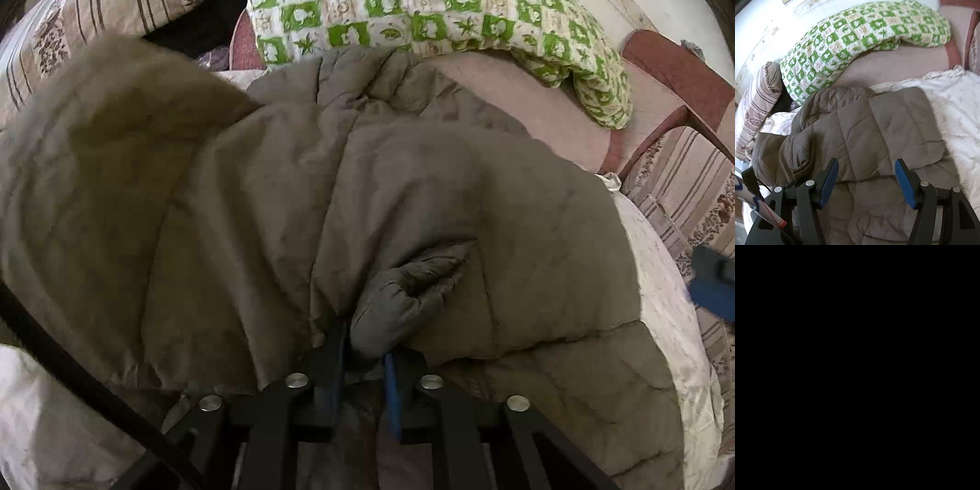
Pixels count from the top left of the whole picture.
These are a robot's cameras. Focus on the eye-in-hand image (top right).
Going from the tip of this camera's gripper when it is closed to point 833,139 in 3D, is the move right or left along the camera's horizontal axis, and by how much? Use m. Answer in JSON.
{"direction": "left", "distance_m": 0.060}

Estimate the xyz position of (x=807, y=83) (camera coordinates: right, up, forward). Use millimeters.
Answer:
(-186, 146, 385)

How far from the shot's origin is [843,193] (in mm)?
199

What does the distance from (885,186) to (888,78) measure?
36.3cm

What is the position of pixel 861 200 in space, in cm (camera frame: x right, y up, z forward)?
(0.5, -14.2, 17.8)

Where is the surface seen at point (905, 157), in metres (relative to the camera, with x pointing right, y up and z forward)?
(0.085, -0.062, 0.187)

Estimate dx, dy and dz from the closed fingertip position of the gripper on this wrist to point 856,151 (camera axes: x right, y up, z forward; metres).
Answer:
(-0.013, -0.010, 0.085)

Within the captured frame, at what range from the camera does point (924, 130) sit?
19.2cm

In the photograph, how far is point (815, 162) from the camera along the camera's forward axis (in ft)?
0.757

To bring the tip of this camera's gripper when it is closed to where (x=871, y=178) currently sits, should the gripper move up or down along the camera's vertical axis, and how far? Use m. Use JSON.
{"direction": "down", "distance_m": 0.060}

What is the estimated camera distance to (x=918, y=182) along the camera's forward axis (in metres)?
0.067

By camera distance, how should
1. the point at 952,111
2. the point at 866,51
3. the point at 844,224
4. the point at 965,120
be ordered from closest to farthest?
the point at 844,224 → the point at 965,120 → the point at 952,111 → the point at 866,51

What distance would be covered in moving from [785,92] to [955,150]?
752mm

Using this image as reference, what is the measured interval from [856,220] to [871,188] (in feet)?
0.229

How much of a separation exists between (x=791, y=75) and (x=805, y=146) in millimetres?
334

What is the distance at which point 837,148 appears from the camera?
0.223 meters

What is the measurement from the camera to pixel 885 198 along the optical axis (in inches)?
6.44

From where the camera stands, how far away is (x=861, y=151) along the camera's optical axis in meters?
0.209

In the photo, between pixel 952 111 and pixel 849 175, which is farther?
pixel 952 111

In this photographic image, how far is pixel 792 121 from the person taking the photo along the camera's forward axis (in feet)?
1.179

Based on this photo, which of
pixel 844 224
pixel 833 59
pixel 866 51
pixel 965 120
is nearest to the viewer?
pixel 844 224

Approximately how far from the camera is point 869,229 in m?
0.132

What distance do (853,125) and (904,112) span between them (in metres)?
0.105

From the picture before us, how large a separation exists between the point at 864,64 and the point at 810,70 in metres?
0.194

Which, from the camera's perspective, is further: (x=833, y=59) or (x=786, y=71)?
(x=786, y=71)

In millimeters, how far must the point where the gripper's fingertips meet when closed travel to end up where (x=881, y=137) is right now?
94

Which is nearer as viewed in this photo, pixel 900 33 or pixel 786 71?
pixel 900 33
